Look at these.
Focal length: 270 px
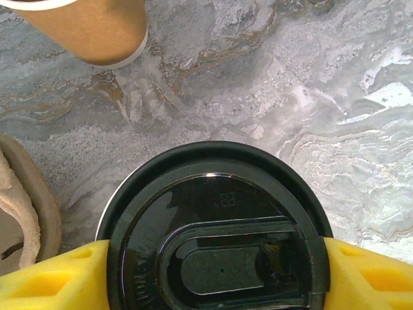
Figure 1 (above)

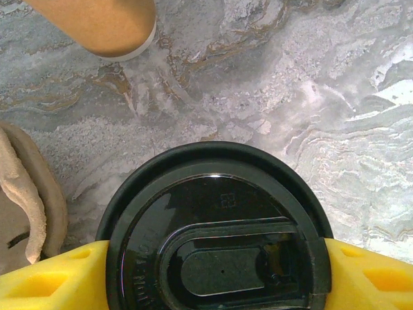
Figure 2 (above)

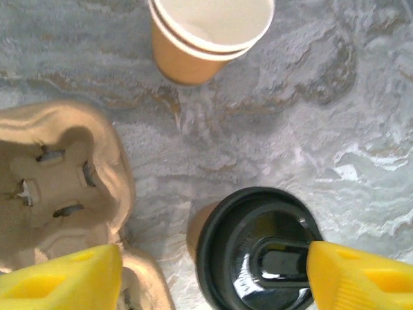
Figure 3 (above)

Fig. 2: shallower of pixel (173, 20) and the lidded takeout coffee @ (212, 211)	The lidded takeout coffee @ (212, 211)
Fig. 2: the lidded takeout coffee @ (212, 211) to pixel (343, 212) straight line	144 millimetres
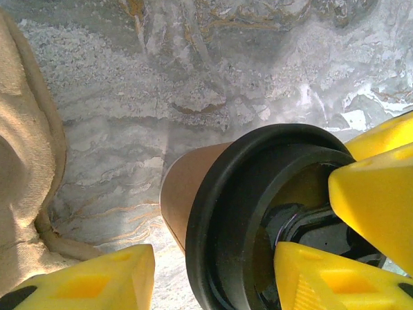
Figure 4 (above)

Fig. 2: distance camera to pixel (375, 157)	197 millimetres
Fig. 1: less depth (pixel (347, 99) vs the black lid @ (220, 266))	The black lid @ (220, 266)
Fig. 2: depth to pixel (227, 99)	209 millimetres
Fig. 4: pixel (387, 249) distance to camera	76 millimetres
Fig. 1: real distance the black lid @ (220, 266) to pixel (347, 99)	179 millimetres
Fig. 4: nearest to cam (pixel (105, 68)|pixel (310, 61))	Pixel (105, 68)
